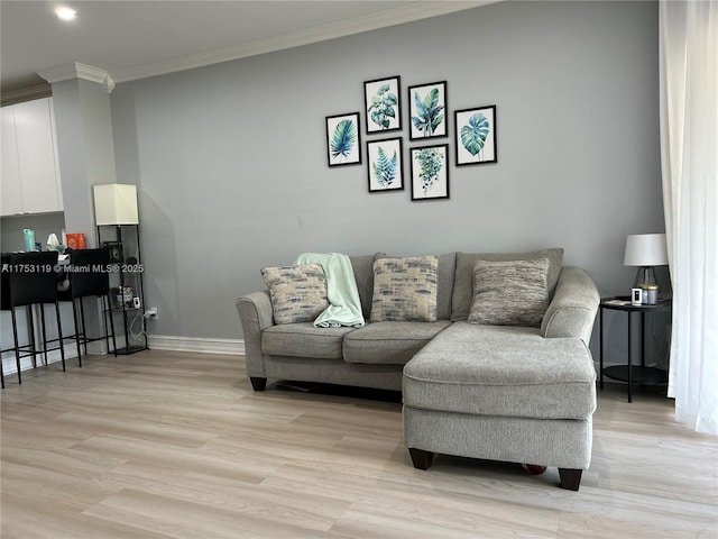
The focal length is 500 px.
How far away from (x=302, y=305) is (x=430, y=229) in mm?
1110

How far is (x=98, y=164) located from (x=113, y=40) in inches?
48.5

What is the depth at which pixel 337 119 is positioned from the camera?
3949mm

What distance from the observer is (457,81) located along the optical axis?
3.55m

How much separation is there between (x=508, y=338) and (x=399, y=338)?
63cm

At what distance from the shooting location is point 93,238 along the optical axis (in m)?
4.65

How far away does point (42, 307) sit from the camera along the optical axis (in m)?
4.25

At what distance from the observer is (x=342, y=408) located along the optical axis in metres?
2.99

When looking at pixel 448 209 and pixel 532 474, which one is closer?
pixel 532 474

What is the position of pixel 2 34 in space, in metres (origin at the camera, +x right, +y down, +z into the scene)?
(-2.64, -1.74, 3.70)

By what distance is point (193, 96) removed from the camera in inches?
176

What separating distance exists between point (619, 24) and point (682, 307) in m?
1.79

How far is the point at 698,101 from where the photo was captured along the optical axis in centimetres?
239

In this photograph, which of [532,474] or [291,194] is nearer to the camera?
[532,474]

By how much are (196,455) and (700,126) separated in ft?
9.50

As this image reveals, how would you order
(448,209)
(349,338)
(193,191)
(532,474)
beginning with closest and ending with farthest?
(532,474) → (349,338) → (448,209) → (193,191)

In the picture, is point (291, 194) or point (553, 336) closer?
point (553, 336)

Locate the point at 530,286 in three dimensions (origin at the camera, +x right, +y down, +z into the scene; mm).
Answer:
(1029, 105, 3004)

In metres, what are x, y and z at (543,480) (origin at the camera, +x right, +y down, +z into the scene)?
(0.75, 0.86, 2.04)

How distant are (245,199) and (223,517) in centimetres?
298

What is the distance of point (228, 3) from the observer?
3408 mm

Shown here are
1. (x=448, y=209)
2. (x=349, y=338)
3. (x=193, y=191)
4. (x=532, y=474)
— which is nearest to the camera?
(x=532, y=474)

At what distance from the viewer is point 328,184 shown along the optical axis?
4.04m
